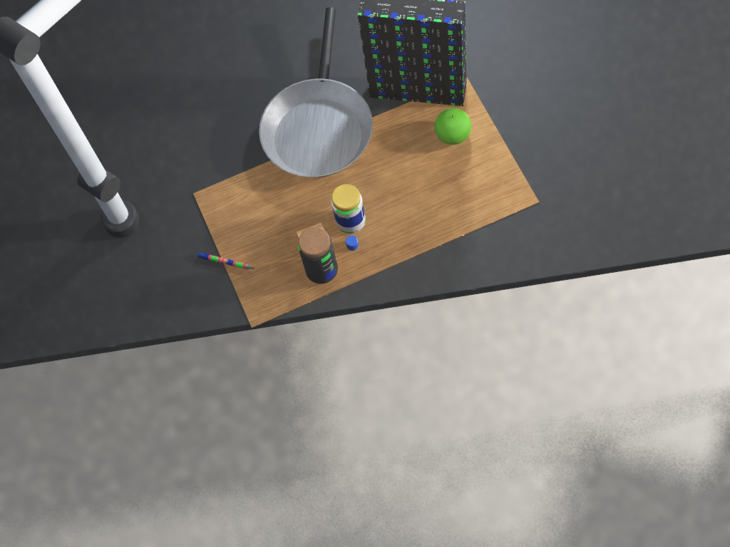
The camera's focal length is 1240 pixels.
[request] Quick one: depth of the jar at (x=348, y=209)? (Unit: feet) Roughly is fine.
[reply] 8 ft.
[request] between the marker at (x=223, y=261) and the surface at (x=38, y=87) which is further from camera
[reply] The marker at (x=223, y=261).
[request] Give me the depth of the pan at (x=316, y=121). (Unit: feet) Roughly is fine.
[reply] 9 ft.
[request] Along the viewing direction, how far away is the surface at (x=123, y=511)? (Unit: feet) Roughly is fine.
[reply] 11 ft.
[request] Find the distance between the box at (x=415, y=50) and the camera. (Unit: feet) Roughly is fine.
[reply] 8 ft.
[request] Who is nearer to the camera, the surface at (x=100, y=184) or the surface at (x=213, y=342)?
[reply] The surface at (x=100, y=184).
